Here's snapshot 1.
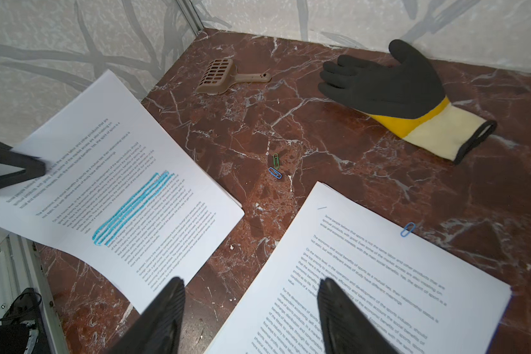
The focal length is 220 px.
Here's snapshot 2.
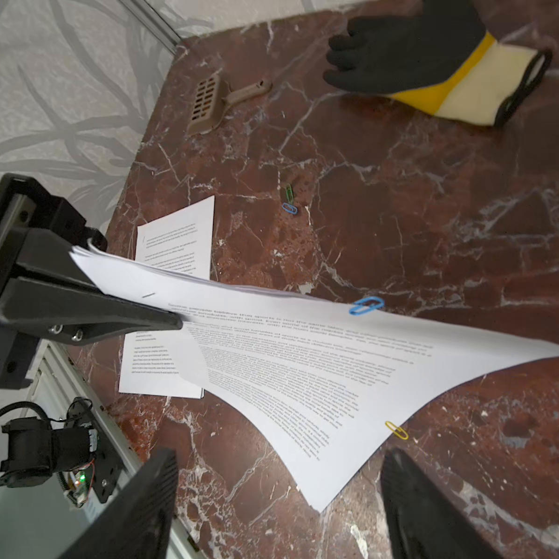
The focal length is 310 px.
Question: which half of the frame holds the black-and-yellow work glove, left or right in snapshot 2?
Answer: right

